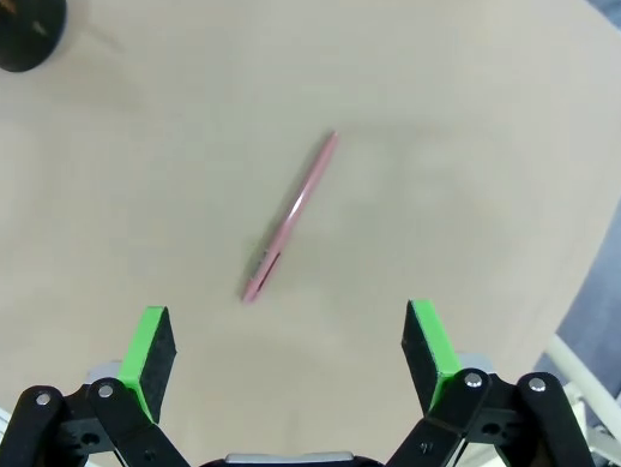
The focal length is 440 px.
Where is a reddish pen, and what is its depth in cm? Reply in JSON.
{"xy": [318, 168], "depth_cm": 30.6}
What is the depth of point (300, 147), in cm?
31.0
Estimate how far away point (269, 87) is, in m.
0.304
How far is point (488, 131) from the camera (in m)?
0.312
